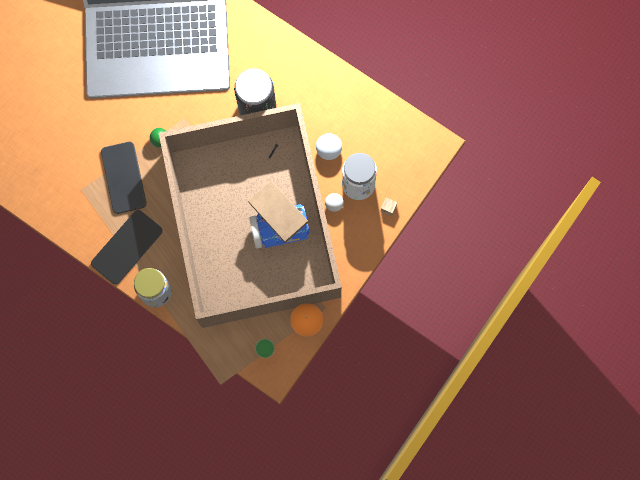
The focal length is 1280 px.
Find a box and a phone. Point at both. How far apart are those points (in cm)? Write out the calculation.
Box: at (278, 211), depth ≈ 263.2 cm
Phone: at (123, 177), depth ≈ 274.7 cm
Difference across the image ≈ 34.5 cm
Depth difference = 274.7 − 263.2 = 11.5 cm
Distance = √(difference across the image² + depth difference²) = √(34.5² + 11.5²) = 36.4 cm
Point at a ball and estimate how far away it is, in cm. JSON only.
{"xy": [334, 202], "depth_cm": 269.8}
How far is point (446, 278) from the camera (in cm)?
355.6
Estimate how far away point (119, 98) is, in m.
2.795
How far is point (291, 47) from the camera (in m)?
2.816
